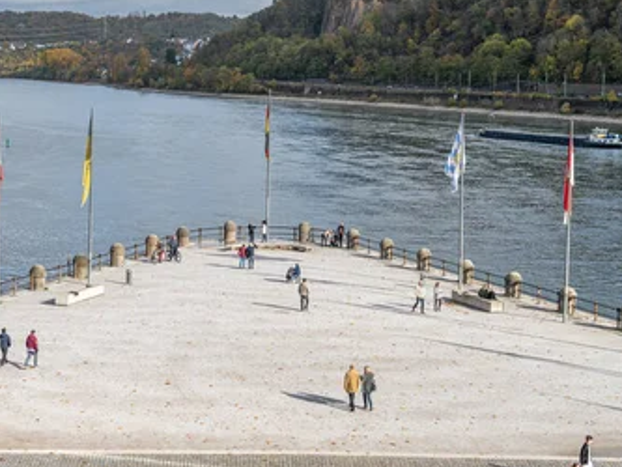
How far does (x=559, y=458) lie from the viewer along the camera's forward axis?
28447mm

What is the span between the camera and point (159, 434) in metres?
29.2

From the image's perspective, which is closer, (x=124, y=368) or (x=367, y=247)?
(x=124, y=368)

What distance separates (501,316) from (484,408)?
12609 millimetres

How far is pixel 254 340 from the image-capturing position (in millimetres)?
38773

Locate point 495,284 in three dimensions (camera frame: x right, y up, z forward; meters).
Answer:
(9.33, -2.59, 59.64)

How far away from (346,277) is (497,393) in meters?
18.2

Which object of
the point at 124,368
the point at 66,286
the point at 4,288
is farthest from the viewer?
the point at 4,288

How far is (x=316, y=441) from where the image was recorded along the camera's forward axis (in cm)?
2901

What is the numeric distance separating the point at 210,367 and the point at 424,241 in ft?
139

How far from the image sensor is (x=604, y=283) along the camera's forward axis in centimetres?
6489

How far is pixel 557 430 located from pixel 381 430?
4571 mm

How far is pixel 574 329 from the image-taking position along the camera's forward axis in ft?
141

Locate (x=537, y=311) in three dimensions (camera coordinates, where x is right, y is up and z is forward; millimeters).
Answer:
(8810, -3021, 46151)

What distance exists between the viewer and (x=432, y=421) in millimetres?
30901

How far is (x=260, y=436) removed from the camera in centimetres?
2924

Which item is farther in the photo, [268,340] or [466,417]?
[268,340]

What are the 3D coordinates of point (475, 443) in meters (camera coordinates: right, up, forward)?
(4.06, -5.19, 29.27)

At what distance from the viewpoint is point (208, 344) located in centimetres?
3797

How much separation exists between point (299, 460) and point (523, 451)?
558 centimetres

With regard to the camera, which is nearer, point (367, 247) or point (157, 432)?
point (157, 432)

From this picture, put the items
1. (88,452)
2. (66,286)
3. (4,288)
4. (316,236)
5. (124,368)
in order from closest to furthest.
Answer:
(88,452) < (124,368) < (66,286) < (4,288) < (316,236)

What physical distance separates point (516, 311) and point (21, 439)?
2306 cm
